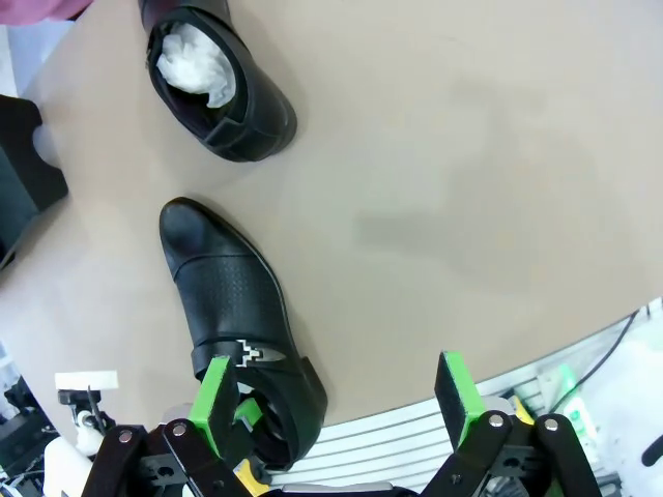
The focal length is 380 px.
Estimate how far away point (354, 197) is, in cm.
32.1
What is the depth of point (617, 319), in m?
0.29
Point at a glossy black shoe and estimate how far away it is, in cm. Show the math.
Position in the image: (231, 294)
Endpoints: (192, 350), (285, 310)
Apparent size = √((285 − 192)² + (350 − 310)²) = 101 px
Physical size ≈ 9.3 cm
Distance = focal length × physical size ÷ apparent size = 380 × 9.3 ÷ 101 = 35.0 cm
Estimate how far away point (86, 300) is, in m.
0.45
